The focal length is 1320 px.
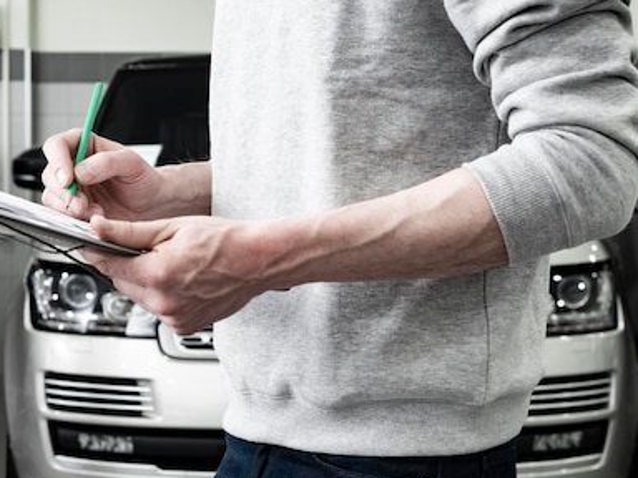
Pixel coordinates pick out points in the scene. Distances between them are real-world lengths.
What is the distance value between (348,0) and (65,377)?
2720 mm

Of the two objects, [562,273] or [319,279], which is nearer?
[319,279]

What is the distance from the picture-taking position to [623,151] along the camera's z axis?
1.12m

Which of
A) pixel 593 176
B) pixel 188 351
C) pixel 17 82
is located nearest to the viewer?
pixel 593 176

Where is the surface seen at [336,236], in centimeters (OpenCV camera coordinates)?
(1, 0, 109)

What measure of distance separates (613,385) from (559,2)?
2940mm

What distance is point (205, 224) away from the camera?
1.09 meters

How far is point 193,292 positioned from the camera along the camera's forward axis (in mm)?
1097

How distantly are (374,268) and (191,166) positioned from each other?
0.46 metres

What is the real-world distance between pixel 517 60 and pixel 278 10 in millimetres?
261

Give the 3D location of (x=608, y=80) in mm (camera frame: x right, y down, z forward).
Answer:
(244, -133, 1115)

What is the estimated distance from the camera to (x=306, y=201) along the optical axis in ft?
4.05

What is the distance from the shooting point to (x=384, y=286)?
1205 mm

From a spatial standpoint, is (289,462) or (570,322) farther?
(570,322)

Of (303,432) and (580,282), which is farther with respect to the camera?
(580,282)

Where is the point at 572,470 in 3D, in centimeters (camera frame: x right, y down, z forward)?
(73, 67, 378)

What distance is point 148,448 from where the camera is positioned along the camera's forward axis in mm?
3661

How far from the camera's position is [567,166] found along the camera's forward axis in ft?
3.55

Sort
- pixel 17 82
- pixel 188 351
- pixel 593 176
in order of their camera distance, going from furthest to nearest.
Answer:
pixel 17 82 > pixel 188 351 > pixel 593 176

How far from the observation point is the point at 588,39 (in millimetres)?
1105

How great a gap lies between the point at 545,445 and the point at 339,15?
2734mm

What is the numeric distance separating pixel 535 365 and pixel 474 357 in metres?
0.12

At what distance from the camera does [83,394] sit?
12.2 ft
